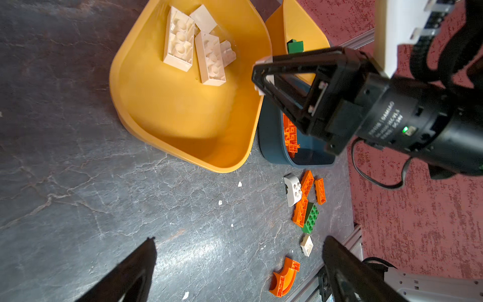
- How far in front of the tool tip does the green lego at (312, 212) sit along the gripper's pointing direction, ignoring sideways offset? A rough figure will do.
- 24 cm or so.
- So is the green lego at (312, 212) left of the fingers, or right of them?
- That's right.
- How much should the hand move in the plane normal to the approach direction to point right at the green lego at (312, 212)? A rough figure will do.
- It's 18 cm right and 23 cm down.
